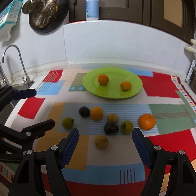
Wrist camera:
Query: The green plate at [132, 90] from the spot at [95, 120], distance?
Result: As the crow flies, the green plate at [132, 90] to the spot at [95, 120] is 16.2cm.
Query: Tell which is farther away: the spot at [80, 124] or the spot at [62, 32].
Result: Between the spot at [80, 124] and the spot at [62, 32], the greater distance from the camera belongs to the spot at [62, 32].
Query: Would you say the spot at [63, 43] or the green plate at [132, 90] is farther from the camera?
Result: Checking the spot at [63, 43] against the green plate at [132, 90], the farther from the camera turns out to be the spot at [63, 43].
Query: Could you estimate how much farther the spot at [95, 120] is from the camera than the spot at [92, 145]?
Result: The depth of the spot at [95, 120] minus the depth of the spot at [92, 145] comes out to 3.9cm.
